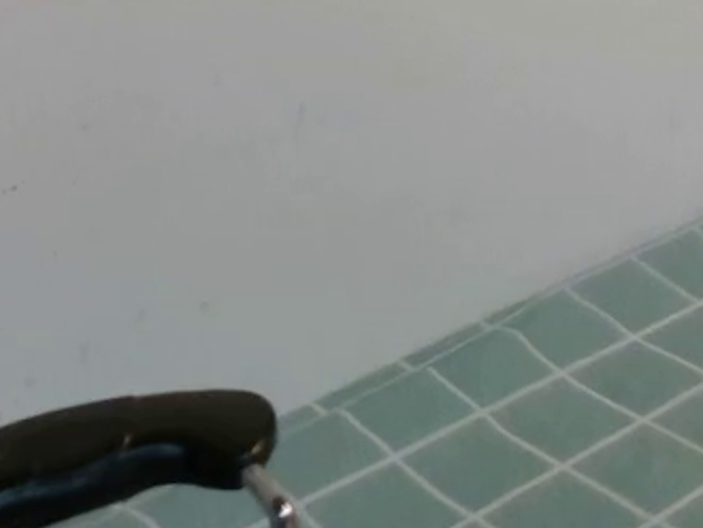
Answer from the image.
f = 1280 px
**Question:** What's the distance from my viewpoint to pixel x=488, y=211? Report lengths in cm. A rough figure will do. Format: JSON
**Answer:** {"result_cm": 53}

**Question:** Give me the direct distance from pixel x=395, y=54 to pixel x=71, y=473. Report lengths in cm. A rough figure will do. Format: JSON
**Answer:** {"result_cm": 27}

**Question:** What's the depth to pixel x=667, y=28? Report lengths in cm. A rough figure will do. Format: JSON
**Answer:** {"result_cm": 54}

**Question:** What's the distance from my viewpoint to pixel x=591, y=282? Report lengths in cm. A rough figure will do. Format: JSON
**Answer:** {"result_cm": 65}

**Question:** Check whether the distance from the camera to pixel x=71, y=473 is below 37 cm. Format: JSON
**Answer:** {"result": true}

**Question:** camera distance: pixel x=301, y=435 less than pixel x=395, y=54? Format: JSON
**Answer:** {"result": false}

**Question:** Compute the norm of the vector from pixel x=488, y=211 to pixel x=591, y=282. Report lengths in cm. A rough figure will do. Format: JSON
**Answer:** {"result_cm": 14}

